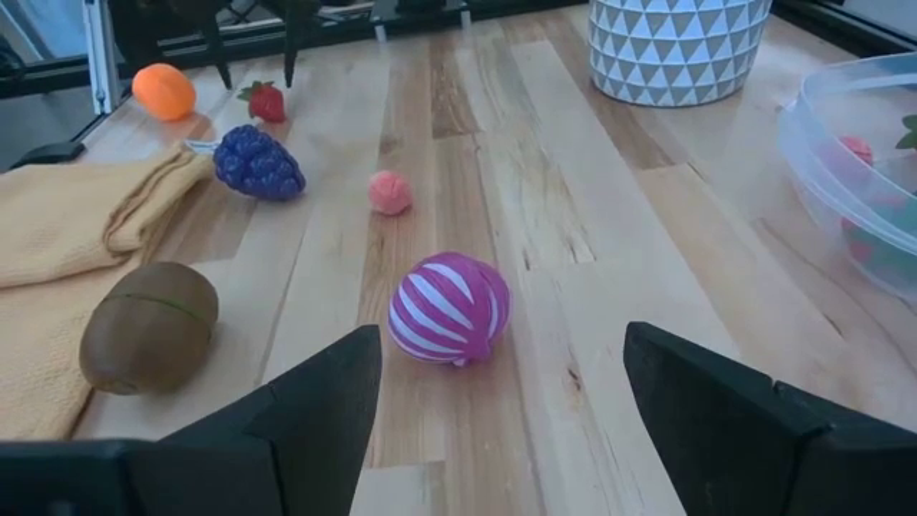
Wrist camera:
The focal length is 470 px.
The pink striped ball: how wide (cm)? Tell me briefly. 4.6 centimeters
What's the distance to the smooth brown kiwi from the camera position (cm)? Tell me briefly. Depth: 20.4 centimeters.
